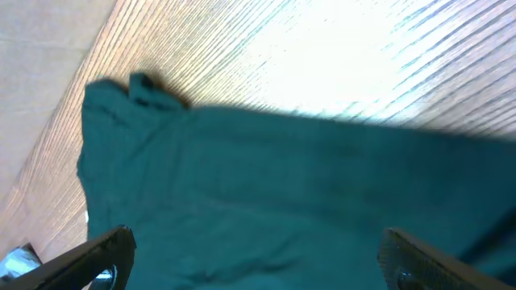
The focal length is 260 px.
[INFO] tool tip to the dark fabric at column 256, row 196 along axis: 18.0 cm.
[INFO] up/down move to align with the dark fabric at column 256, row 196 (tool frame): Down: 11.1 cm.
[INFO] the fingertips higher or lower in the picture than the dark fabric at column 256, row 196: Lower.
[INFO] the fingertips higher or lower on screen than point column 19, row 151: Lower.
